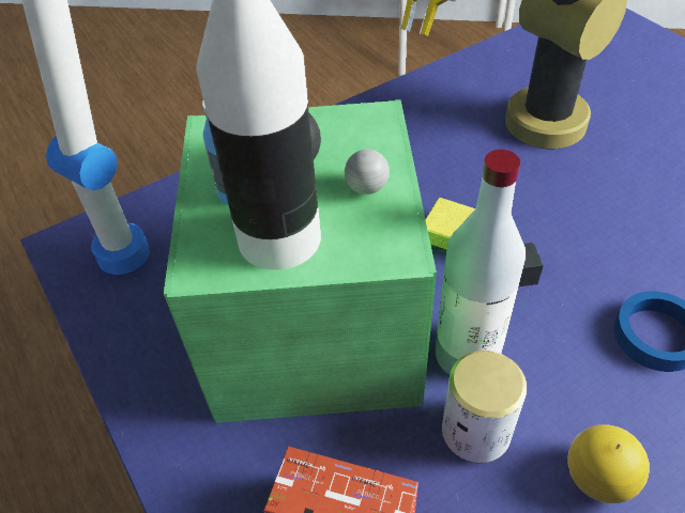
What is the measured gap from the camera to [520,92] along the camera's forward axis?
1069mm

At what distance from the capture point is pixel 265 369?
674mm

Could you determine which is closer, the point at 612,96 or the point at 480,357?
the point at 480,357

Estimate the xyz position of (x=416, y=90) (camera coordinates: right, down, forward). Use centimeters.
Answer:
(12.7, -28.3, 114.3)

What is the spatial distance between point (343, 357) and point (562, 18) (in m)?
0.549

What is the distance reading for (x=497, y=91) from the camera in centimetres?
113.1

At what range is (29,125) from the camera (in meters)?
2.549

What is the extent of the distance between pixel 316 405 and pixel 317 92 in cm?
203.9

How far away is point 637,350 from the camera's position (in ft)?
2.521

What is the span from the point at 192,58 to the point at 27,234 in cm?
106.1

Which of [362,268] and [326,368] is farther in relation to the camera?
[326,368]

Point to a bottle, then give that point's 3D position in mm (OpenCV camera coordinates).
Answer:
(482,268), at (131, 12, 629)

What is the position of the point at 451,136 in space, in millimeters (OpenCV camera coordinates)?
(171, -190, 1060)

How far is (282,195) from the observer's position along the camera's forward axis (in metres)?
0.526

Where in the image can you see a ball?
(366, 171)

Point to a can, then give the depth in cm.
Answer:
(483, 405), 63.2 cm

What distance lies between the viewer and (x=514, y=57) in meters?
1.195

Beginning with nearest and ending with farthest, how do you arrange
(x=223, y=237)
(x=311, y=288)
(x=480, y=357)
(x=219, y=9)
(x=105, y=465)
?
(x=219, y=9), (x=311, y=288), (x=223, y=237), (x=480, y=357), (x=105, y=465)

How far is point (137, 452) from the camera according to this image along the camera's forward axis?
73.3 centimetres

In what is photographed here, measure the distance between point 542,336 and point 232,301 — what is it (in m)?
0.407
